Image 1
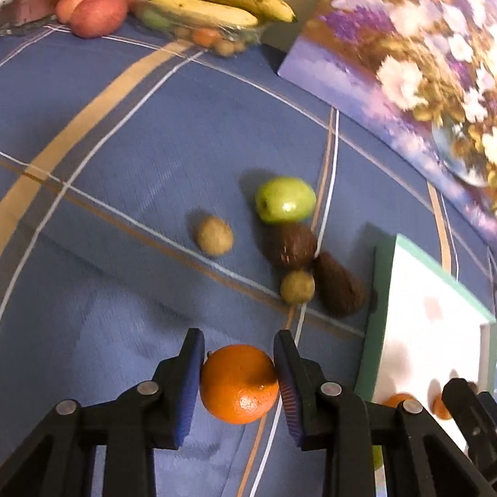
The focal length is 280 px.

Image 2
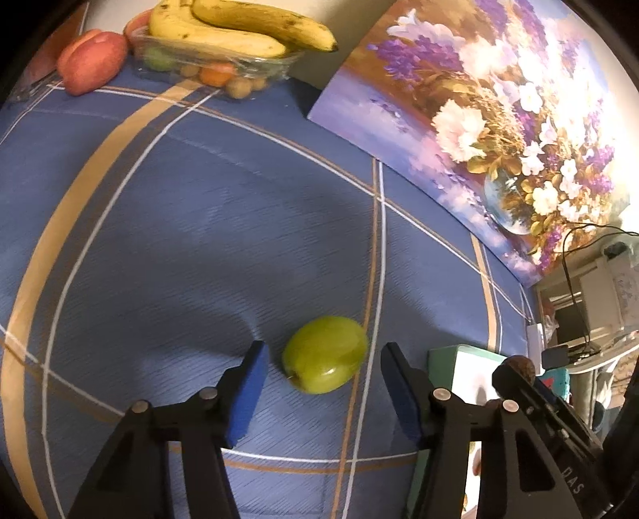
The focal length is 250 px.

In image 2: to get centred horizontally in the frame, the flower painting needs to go left.
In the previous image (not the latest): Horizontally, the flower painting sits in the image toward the right.
